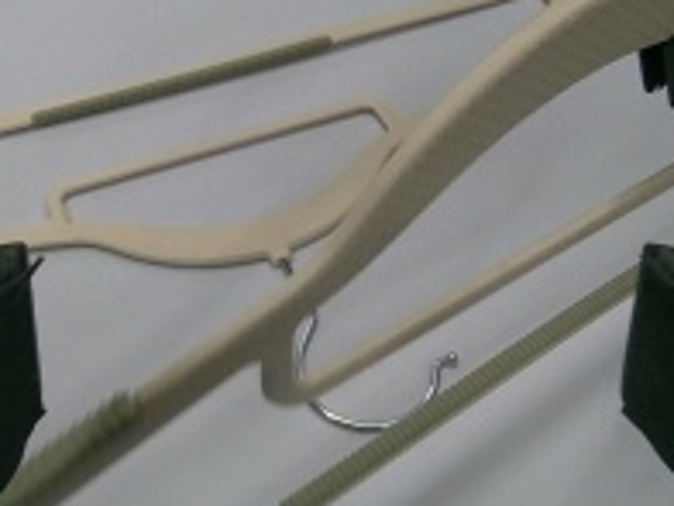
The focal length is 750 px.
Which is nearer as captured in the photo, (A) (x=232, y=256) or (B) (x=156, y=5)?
(A) (x=232, y=256)

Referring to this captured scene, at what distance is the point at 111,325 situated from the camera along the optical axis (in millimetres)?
258

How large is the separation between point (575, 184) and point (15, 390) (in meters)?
0.266

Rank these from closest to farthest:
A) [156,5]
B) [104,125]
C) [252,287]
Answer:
[252,287]
[104,125]
[156,5]

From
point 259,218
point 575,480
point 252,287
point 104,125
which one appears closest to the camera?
point 575,480

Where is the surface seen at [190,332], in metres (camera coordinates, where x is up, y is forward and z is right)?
(-0.028, 0.257, -0.051)

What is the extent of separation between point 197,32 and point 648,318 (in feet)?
1.083

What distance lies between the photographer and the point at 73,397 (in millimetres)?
239

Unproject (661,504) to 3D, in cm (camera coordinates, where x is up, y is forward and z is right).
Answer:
(-7.2, 22.5, 9.2)

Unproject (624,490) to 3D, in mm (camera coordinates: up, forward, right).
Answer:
(-69, 228, 83)

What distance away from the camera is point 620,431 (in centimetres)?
24.0

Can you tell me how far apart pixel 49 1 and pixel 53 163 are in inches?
5.41

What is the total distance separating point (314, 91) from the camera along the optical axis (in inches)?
13.80

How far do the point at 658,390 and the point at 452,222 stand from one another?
205mm

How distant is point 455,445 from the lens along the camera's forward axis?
0.234 metres

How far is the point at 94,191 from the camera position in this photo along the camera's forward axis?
0.303m

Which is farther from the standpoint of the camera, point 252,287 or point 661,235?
point 661,235

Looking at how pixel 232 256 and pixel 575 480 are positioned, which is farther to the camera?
pixel 232 256

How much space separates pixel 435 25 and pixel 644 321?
1.046 feet

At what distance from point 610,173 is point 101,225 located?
0.206 metres

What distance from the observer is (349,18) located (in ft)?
1.280

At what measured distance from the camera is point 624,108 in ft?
1.130

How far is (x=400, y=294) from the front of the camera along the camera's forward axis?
27.2 centimetres
